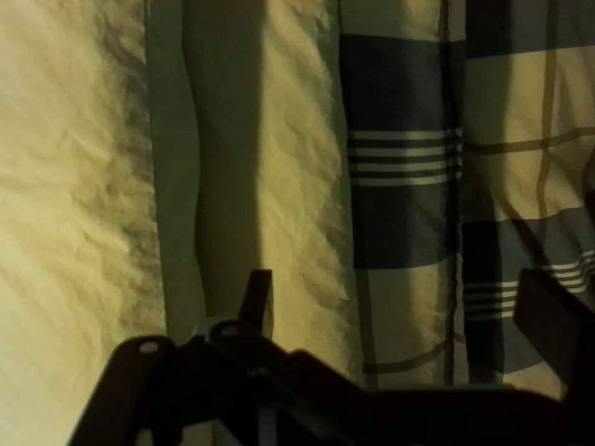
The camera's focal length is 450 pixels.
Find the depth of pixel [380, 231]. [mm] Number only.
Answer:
324
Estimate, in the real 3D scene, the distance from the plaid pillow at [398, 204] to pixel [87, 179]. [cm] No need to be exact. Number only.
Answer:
21
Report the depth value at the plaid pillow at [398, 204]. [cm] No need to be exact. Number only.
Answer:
32
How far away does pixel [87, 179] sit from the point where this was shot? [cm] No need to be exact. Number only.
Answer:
19
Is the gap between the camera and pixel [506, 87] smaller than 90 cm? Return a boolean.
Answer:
true
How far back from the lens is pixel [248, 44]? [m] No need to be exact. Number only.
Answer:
0.23
